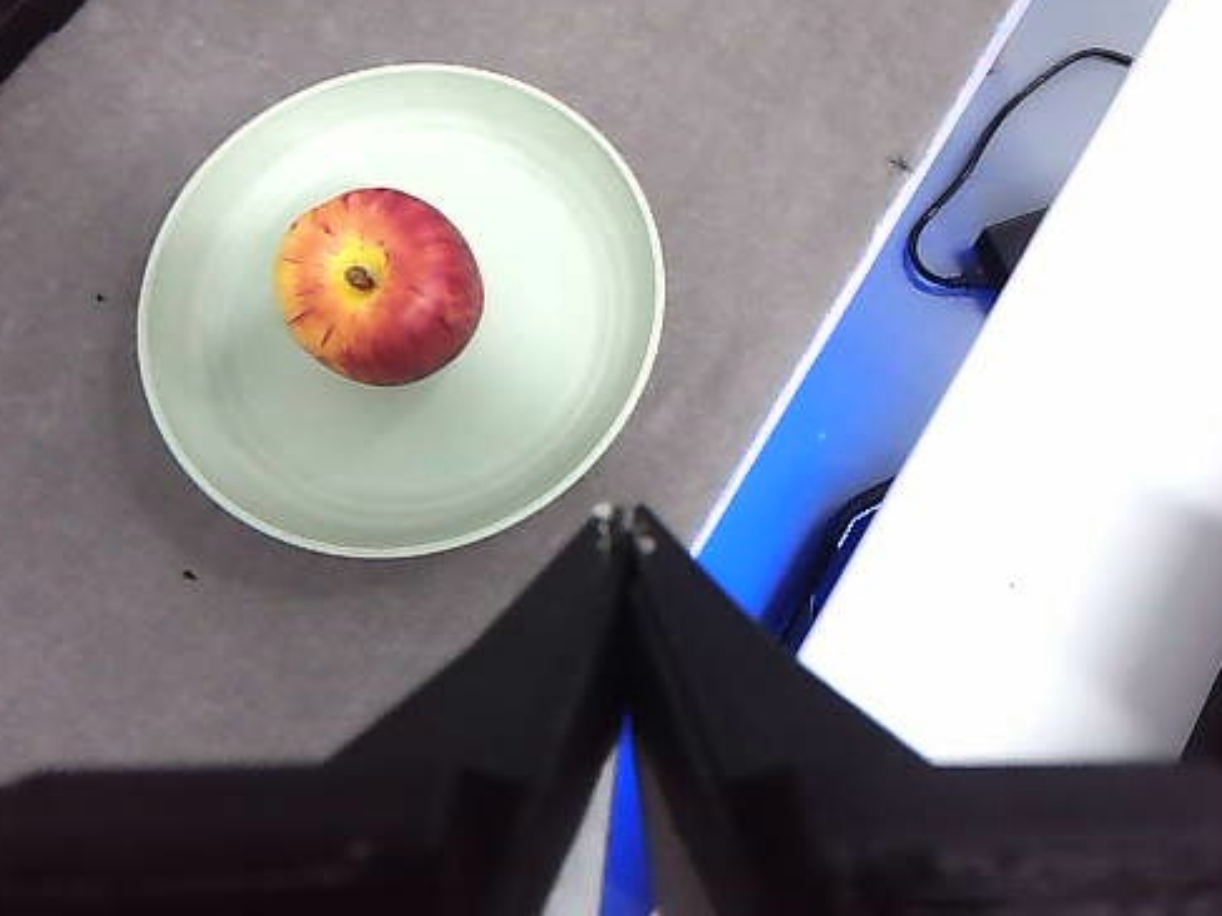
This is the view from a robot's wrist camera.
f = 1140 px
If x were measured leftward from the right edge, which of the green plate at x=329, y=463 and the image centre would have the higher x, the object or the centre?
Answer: the object
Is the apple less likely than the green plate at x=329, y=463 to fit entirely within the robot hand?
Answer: no
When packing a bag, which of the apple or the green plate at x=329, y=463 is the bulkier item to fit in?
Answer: the green plate
